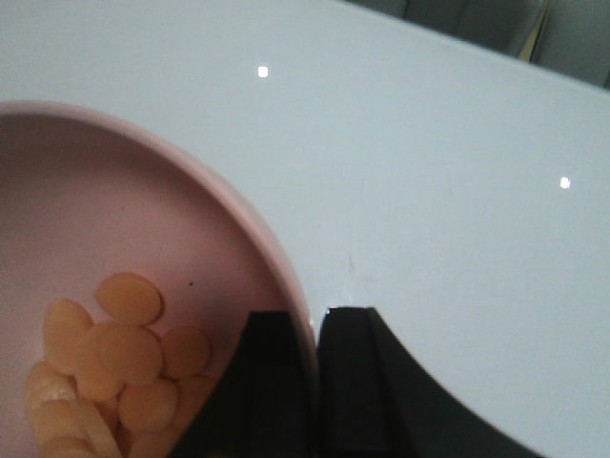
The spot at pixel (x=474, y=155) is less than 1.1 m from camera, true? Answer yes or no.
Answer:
Yes
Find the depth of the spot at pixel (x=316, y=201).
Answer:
0.460 m
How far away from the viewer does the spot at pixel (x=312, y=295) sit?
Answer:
0.389 m
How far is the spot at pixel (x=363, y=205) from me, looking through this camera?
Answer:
0.458 m
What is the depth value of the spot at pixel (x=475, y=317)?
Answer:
0.379 m
